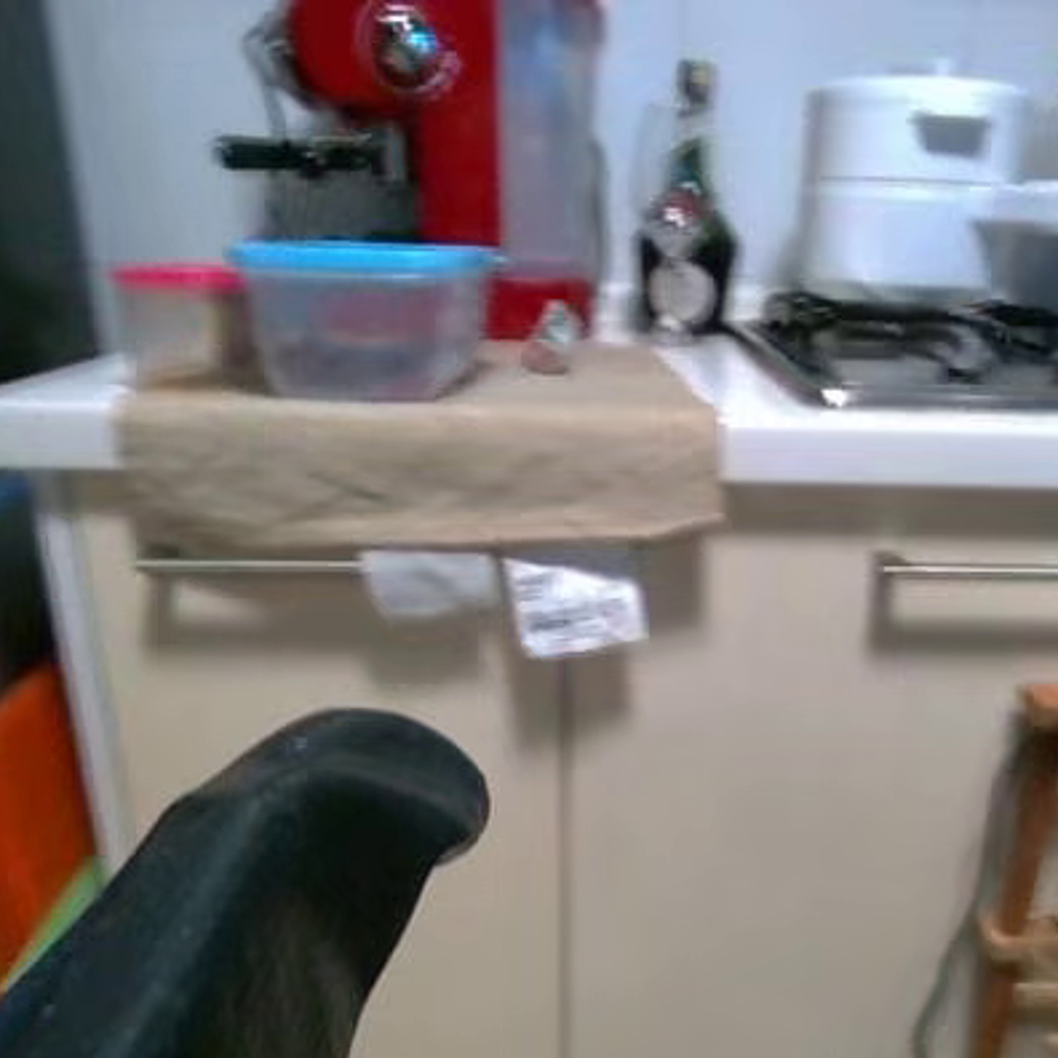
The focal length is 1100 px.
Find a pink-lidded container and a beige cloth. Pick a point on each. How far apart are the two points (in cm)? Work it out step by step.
Pink-lidded container: at (183, 308), depth ~ 61.8 cm
Beige cloth: at (605, 452), depth ~ 61.4 cm
Difference across the image ~ 25.2 cm
Depth difference = 61.8 - 61.4 = 0.4 cm
Total distance = sqrt(difference across the image**2 + depth difference**2) = sqrt(25.2**2 + 0.4**2) = 25.2 cm
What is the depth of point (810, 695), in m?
0.703
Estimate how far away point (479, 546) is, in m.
0.626
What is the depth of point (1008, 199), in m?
0.856
